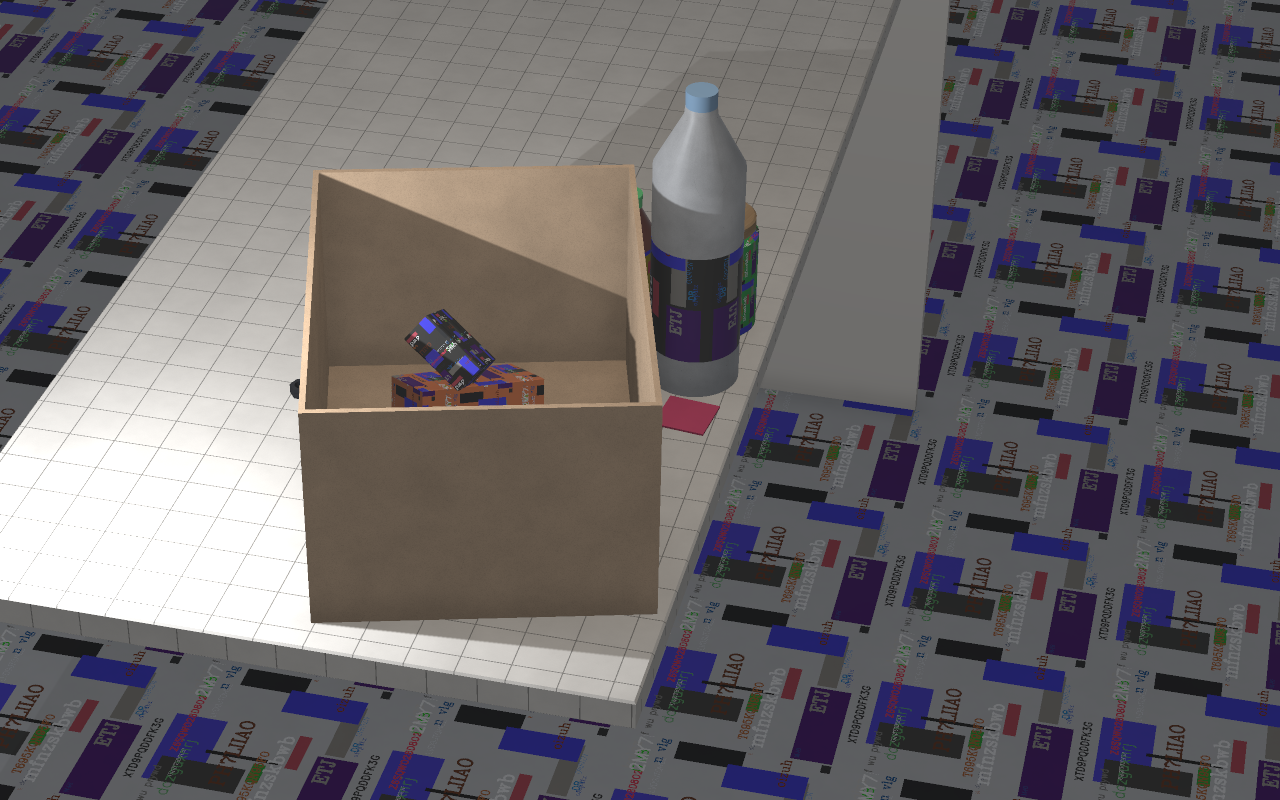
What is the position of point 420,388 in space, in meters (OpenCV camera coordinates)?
(-0.198, -0.010, 2.637)

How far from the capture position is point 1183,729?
12.651ft

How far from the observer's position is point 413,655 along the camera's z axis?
2489 mm

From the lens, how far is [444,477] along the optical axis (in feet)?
8.020

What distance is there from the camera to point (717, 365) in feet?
9.200

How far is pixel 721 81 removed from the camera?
3.349 meters

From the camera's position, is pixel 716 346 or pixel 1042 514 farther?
pixel 1042 514

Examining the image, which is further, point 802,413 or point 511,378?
point 802,413

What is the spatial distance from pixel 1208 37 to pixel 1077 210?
2.373 ft

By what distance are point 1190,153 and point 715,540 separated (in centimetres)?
142.9

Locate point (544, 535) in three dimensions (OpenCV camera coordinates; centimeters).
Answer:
(-8.1, 11.5, 248.5)

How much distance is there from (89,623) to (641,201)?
2.288 feet

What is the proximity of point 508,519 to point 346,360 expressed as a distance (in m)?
0.433

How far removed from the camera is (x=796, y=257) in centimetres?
303.3

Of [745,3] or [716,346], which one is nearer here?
[716,346]

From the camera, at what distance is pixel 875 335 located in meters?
4.402

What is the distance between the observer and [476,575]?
2505 millimetres
